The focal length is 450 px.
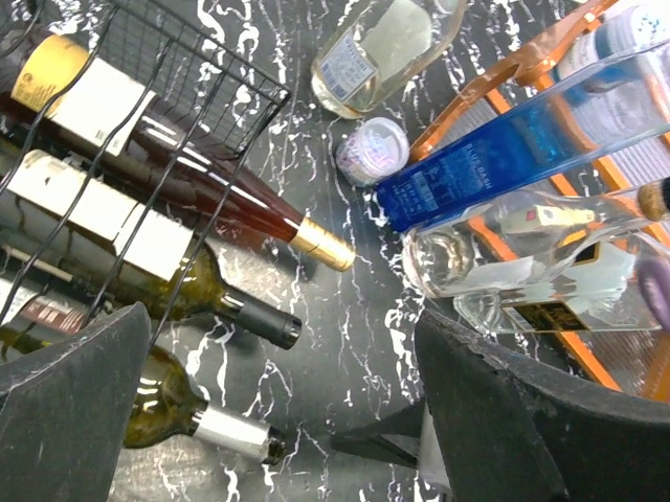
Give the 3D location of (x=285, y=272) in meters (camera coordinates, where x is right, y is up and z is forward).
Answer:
(-0.050, -0.021, 0.445)

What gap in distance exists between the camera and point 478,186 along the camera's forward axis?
1.351 feet

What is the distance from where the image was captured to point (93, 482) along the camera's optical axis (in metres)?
0.102

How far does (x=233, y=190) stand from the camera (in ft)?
1.208

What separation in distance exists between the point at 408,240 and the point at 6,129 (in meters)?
0.398

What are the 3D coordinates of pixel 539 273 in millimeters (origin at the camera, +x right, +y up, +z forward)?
(178, -20, 418)

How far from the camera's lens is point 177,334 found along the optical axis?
0.382 meters

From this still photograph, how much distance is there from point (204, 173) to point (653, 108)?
0.998ft

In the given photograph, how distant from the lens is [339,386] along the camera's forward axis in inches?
17.71

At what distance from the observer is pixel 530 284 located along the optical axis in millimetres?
447

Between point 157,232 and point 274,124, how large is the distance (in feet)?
0.690

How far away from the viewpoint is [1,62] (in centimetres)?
28.6

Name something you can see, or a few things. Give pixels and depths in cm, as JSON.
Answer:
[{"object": "blue bottle", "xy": [519, 146], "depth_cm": 37.0}, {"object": "black-capped bottle", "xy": [121, 235], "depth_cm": 29.8}, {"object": "gold-capped bottle", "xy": [164, 168], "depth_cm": 33.9}]

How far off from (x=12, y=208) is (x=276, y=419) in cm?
27.9

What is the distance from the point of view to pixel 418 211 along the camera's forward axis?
1.580ft

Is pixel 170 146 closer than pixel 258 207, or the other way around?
pixel 170 146

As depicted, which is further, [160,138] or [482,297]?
[482,297]

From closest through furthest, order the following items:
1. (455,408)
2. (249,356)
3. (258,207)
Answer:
1. (455,408)
2. (258,207)
3. (249,356)
